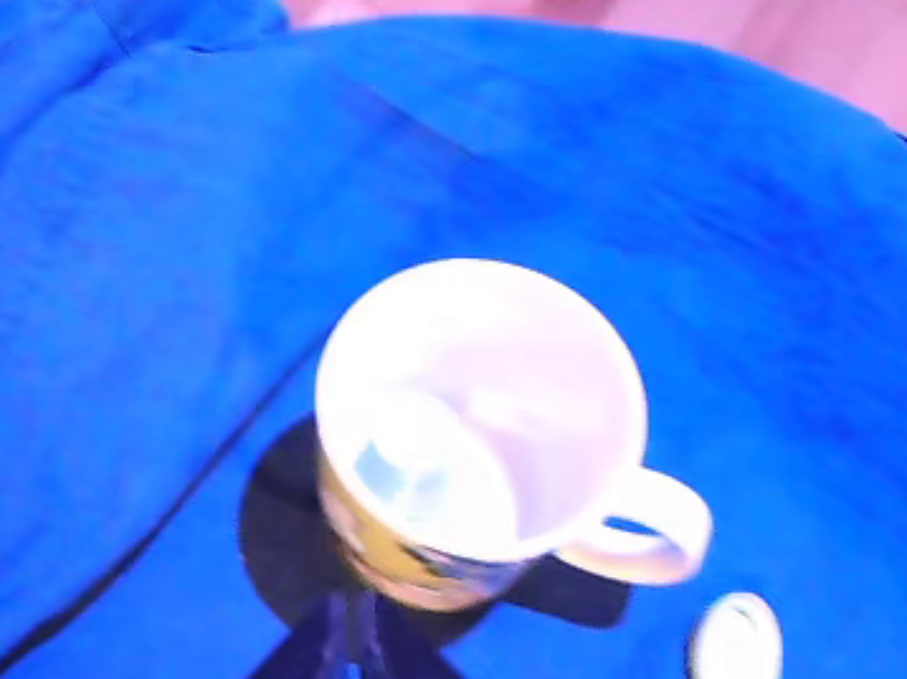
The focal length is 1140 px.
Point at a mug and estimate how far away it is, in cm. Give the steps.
Location: (480, 396)
Endpoints: (319, 450), (647, 411)
Span in pixels = sqrt((647 - 319)^2 + (450 - 411)^2) = 330 px
Physical span: about 8.2 cm
Depth = focal length * physical span / span in pixels = 1140 * 8.2 / 330 = 28.3 cm
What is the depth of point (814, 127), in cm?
37.9
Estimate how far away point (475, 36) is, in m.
0.378
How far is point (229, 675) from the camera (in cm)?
32.7
